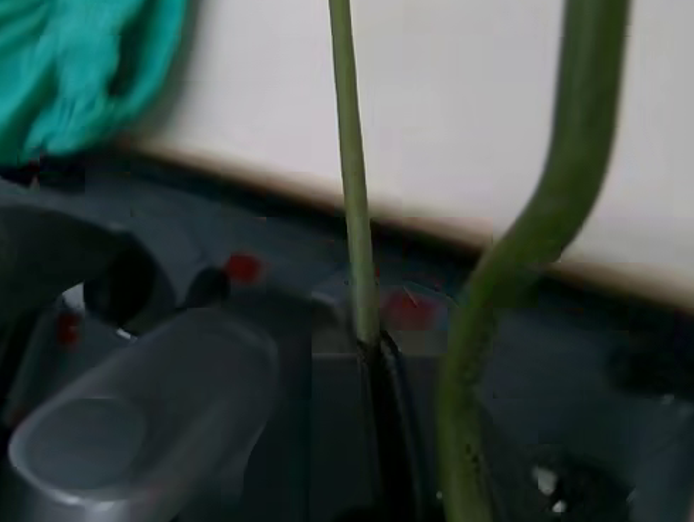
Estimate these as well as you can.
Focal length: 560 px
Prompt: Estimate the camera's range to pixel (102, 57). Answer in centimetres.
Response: approximately 18.0cm

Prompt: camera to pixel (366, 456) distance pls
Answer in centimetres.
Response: approximately 6.0cm

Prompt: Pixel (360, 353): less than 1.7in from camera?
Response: nope

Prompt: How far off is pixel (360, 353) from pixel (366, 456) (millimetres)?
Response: approximately 21mm

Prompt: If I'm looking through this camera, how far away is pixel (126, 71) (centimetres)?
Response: approximately 19.0cm

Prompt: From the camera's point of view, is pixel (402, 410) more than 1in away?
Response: yep

